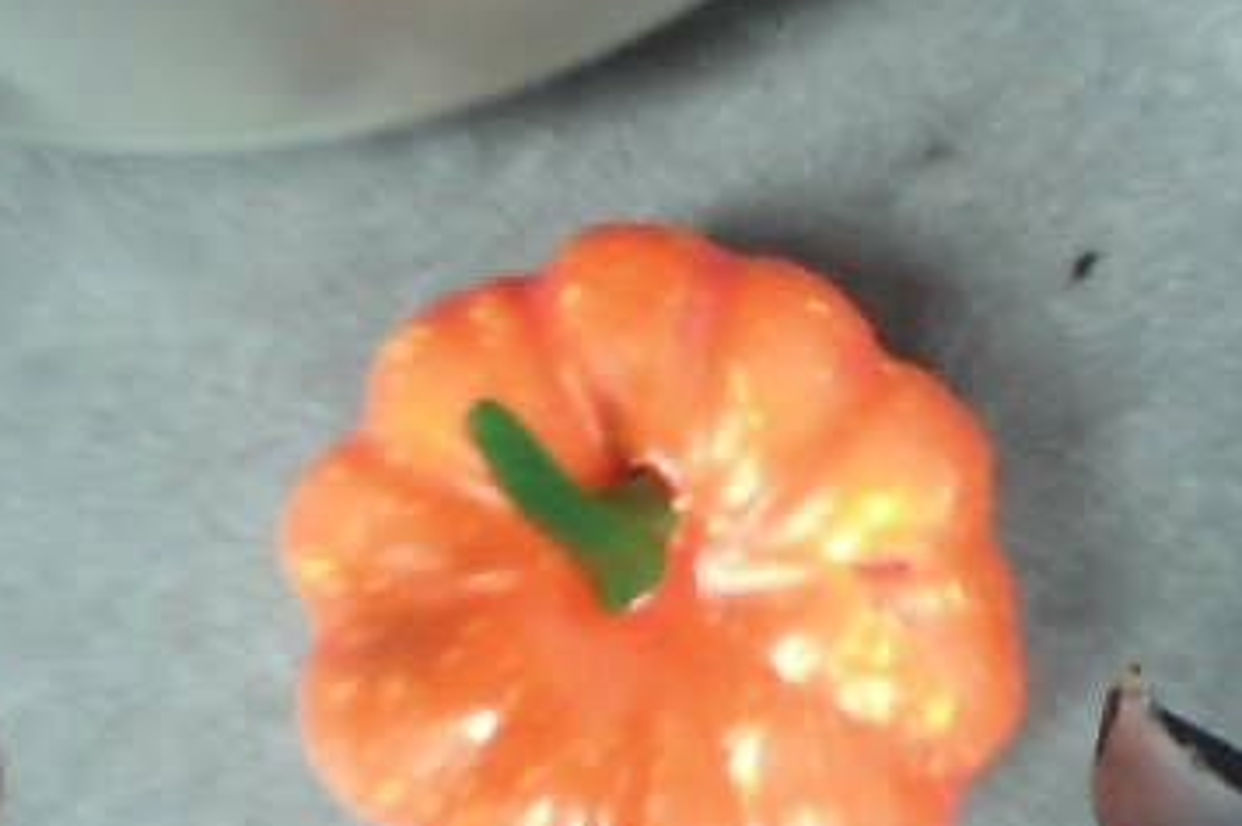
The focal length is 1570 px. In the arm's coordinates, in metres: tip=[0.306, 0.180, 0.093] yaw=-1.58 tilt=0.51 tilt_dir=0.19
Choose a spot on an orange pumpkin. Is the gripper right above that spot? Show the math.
Orange pumpkin: at (645, 561)
Spot straight below the gripper: (578, 713)
Offset right in the image ~ 0.007 m
Offset up in the image ~ 0.016 m
Image right, in the arm's axes = (cos(yaw), sin(yaw)) = (cos(-1.58), sin(-1.58)) = (-0.009, -1.000)
Image up, in the arm's axes = (-sin(yaw), cos(yaw)) = (1.000, -0.009)
Move = offset right * image right + offset up * image up = 0.007 * (-0.009, -1.000) + 0.016 * (1.000, -0.009) = (0.016, -0.007) m
Target = tip + move = (0.306, 0.180) + (0.016, -0.007) = (0.322, 0.173) m
Distance to move = sqrt(0.016**2 + (-0.007)**2) = 0.017 m
Lined up (within 0.02 m)? 0.017 < 0.02, so yes
